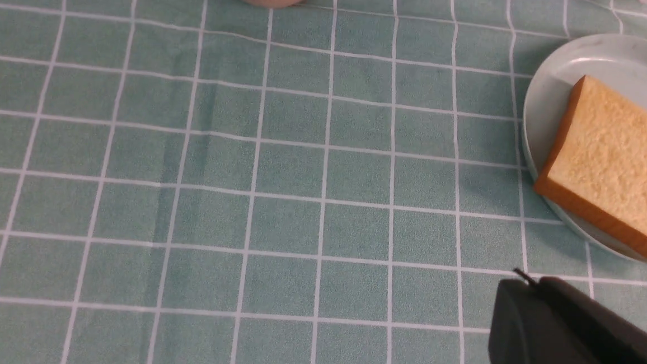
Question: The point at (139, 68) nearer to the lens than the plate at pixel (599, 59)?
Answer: Yes.

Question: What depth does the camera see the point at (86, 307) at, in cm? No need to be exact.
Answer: Approximately 29 cm.

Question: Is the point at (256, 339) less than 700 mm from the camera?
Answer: Yes.

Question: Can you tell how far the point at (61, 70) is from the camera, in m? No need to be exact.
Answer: Approximately 0.34 m.

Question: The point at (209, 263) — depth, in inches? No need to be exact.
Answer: Approximately 12 in.

